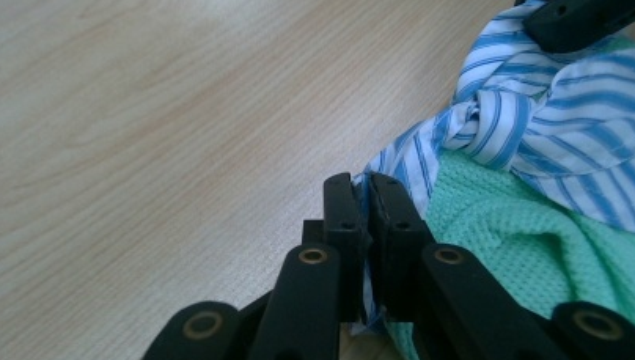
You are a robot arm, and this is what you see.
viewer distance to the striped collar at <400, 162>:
9.4 centimeters
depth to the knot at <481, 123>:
9.5 centimeters
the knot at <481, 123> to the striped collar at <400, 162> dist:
2.6 centimeters
